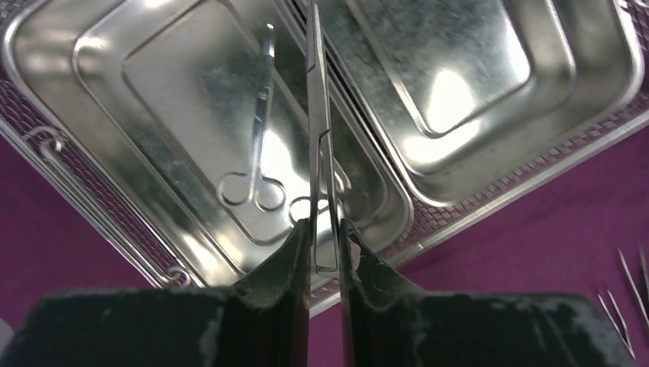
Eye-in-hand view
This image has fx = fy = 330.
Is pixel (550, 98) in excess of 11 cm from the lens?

Yes

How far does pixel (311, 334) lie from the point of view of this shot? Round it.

From where the picture was taken, pixel (311, 334) is about 31 cm away.

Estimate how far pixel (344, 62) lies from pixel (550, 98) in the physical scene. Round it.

Pixel (550, 98) and pixel (344, 62) sit about 16 cm from each other.

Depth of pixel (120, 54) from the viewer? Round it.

From where the picture was taken, pixel (120, 54) is about 23 cm away.

